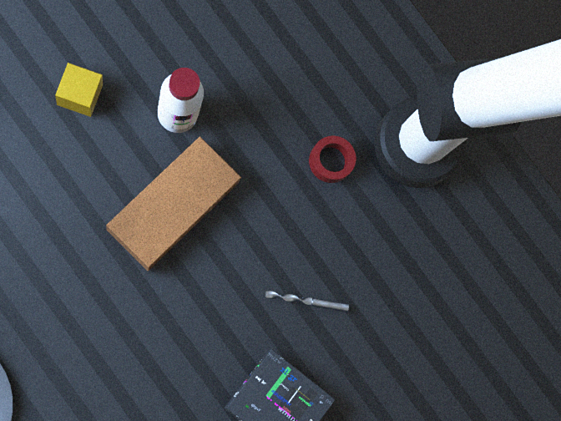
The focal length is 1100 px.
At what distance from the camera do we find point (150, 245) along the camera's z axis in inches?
44.31

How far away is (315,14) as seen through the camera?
48.47 inches

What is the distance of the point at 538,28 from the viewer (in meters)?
1.95

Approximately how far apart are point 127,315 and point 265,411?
0.17m

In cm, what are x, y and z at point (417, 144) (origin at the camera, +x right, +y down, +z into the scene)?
(14.2, -6.9, 113.5)

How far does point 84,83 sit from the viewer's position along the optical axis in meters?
1.14

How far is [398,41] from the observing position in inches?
48.83

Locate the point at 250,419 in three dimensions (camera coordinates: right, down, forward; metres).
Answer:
(-0.030, 0.212, 1.112)

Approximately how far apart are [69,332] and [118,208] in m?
0.14

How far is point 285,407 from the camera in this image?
1119 millimetres

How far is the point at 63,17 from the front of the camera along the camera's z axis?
3.893 feet

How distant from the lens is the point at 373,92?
1225 millimetres

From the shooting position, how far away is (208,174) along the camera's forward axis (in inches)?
45.20

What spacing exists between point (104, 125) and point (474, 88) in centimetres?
42.2

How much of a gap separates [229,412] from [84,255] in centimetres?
22.2

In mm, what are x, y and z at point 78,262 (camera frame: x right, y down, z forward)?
(-210, 54, 1142)
